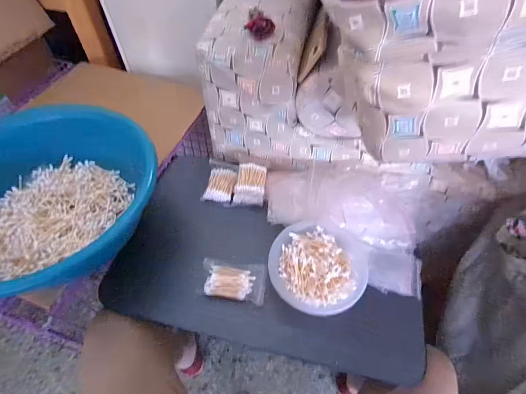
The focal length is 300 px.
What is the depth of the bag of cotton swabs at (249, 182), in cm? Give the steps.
Edge pixels: (249, 163), (249, 205)
True size ≈ 9.3 cm
Apparent size = 205 − 163 = 42 px
Depth = focal length × true size ÷ apparent size = 300 × 9.3 ÷ 42 = 66.4 cm
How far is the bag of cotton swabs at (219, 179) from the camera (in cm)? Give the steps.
Edge pixels: (225, 162), (215, 202)
True size ≈ 9.4 cm
Apparent size = √((225 − 215)² + (202 − 162)²) = 41 px
Depth = focal length × true size ÷ apparent size = 300 × 9.4 ÷ 41 = 68.8 cm
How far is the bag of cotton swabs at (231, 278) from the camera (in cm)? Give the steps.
Edge pixels: (205, 279), (265, 286)
True size ≈ 11.0 cm
Apparent size = √((265 − 205)² + (286 − 279)²) = 60 px
Depth = focal length × true size ÷ apparent size = 300 × 11.0 ÷ 60 = 55.0 cm
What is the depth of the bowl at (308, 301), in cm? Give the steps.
Edge pixels: (267, 268), (368, 268)
True size ≈ 18.4 cm
Apparent size = 368 − 267 = 101 px
Depth = focal length × true size ÷ apparent size = 300 × 18.4 ÷ 101 = 54.7 cm
